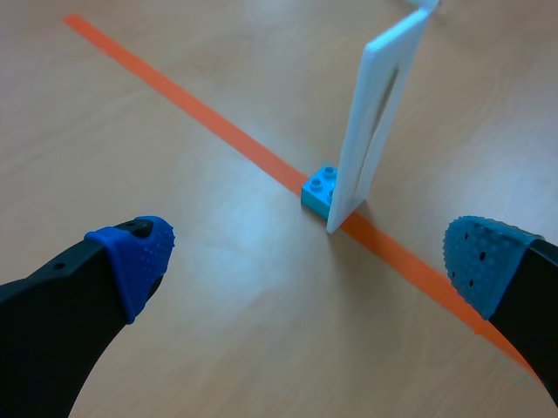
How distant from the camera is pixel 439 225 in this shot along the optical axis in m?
0.257

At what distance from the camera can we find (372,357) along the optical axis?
0.211 meters

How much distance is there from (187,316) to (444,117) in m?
0.278

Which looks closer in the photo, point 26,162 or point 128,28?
point 26,162

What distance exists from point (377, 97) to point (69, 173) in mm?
244

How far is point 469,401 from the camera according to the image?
0.655 feet

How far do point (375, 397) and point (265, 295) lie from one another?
90 millimetres

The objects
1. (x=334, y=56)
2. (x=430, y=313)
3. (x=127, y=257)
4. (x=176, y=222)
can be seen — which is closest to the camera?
(x=127, y=257)

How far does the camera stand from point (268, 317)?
0.222 m

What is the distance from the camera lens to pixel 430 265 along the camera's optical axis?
24.2cm

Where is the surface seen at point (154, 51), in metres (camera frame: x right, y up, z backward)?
(-0.131, 0.170, -0.351)

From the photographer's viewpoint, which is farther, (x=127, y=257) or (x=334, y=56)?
(x=334, y=56)

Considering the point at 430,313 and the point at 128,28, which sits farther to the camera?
the point at 128,28

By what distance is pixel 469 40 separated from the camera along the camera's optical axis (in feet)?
1.221

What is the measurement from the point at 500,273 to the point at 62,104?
1.187 ft

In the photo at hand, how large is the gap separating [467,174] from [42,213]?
0.337 meters

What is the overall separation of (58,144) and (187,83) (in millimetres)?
126

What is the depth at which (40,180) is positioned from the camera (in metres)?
0.271

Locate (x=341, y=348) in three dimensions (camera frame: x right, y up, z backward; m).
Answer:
(0.037, -0.083, -0.213)

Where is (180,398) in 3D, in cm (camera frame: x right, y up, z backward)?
(-5.9, -10.7, -19.8)

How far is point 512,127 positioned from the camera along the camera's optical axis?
12.14 inches

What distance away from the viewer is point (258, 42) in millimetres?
362

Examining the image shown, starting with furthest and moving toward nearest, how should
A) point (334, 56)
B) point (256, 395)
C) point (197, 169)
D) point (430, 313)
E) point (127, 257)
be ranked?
point (334, 56) > point (197, 169) > point (430, 313) > point (256, 395) > point (127, 257)
